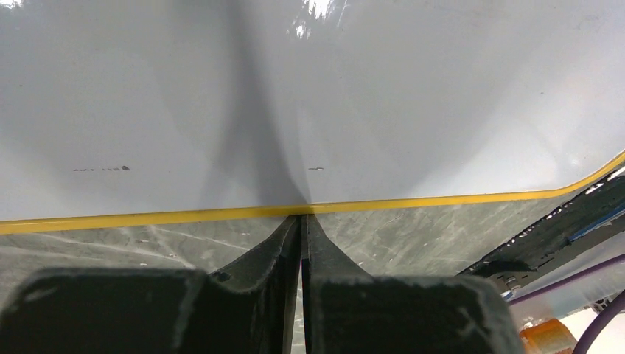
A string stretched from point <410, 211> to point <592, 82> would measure 0.093 m.
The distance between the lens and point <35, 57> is 0.074 m.
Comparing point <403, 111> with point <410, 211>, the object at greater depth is point <410, 211>.
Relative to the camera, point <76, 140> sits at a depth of 0.095 m.
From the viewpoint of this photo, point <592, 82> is 0.127 m away.
